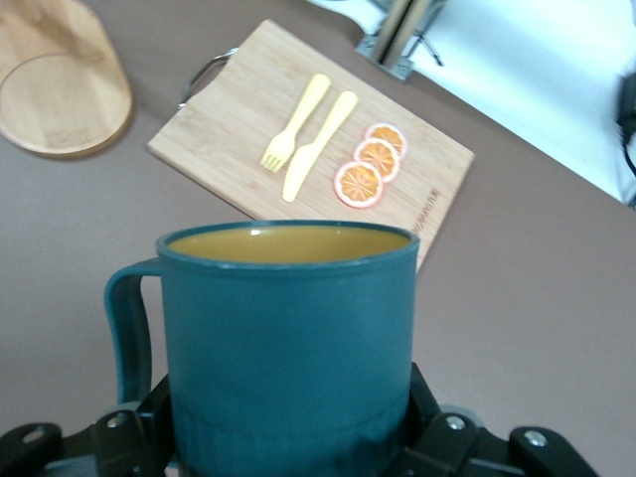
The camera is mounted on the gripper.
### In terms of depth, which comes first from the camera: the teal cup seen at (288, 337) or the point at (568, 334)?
the teal cup seen at (288, 337)

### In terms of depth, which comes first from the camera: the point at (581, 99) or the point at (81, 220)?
the point at (81, 220)

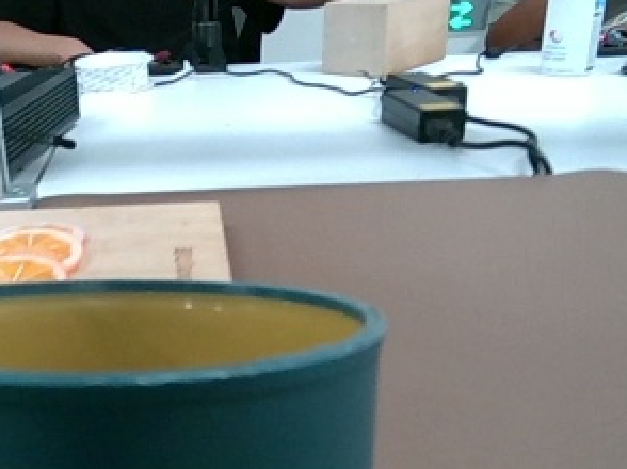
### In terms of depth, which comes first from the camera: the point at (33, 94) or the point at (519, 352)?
the point at (519, 352)

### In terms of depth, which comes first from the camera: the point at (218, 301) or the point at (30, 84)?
the point at (218, 301)

